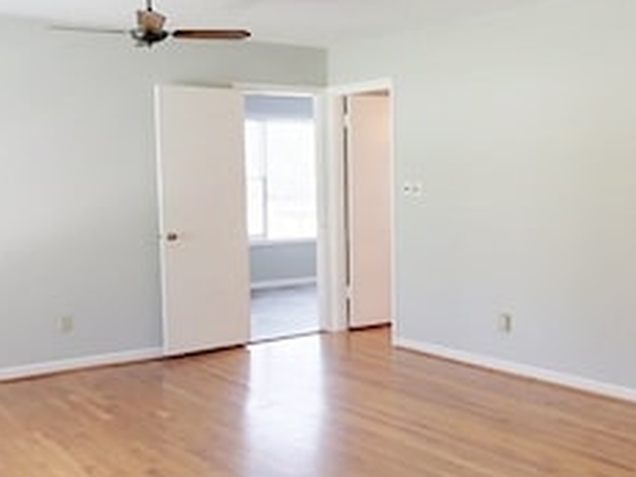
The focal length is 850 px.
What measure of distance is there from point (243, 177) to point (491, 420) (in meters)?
3.01

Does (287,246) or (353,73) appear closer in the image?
(353,73)

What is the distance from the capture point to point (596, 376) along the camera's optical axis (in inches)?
198

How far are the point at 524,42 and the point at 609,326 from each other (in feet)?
6.16

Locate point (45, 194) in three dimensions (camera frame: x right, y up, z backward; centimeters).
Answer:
(-185, 30, -596)

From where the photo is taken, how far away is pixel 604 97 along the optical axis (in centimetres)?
487

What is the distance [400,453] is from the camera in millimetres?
4096

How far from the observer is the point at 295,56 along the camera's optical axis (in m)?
6.99

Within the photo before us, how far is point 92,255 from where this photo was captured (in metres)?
6.18

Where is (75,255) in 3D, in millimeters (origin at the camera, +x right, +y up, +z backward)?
(-1688, -116, -6112)

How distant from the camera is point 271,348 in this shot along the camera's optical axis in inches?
264

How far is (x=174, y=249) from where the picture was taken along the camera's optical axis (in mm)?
6419

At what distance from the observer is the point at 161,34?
15.4ft

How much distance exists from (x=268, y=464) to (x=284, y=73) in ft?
12.4

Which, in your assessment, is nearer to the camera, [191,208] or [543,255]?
[543,255]

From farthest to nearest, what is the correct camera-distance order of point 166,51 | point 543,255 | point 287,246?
point 287,246
point 166,51
point 543,255

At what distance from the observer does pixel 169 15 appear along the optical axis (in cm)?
560

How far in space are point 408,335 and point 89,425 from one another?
2636mm

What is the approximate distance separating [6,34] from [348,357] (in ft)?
10.6

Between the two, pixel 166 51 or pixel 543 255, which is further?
pixel 166 51

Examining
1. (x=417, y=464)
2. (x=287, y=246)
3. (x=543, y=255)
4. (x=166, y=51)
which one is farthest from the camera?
(x=287, y=246)

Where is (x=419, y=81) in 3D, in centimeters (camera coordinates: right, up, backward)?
(76, 116, -619)

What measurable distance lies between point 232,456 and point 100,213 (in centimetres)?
264
